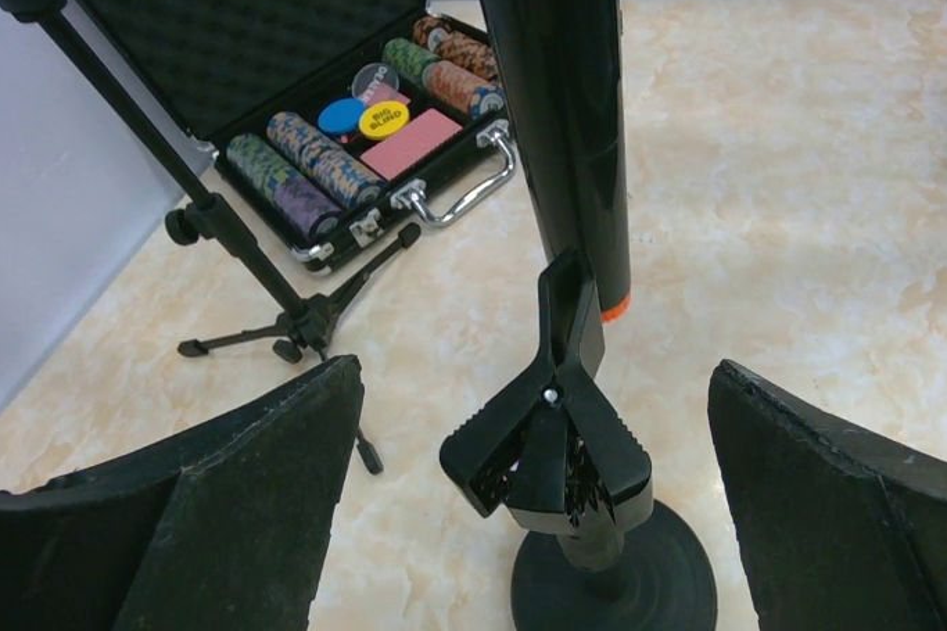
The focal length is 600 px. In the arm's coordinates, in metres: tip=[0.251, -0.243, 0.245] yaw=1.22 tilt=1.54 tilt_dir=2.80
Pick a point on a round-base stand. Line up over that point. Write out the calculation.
Round-base stand: at (655, 595)
Going straight down, the gripper lands at: (532, 385)
Gap right in the picture ~ 0.018 m
Gap up in the picture ~ -0.006 m
Picture right, in the arm's axes = (cos(yaw), sin(yaw)) = (cos(1.22), sin(1.22)) = (0.344, 0.939)
Picture up, in the arm's axes = (-sin(yaw), cos(yaw)) = (-0.939, 0.344)
Move = gap right * picture right + gap up * picture up = 0.018 * (0.344, 0.939) + (-0.006) * (-0.939, 0.344) = (0.012, 0.015) m
Goal = tip + move = (0.251, -0.243) + (0.012, 0.015) = (0.263, -0.228) m
Distance to move = sqrt(0.012**2 + 0.015**2) = 0.019 m
Lined up before the move (within 0.02 m)? 0.019 < 0.02, so yes
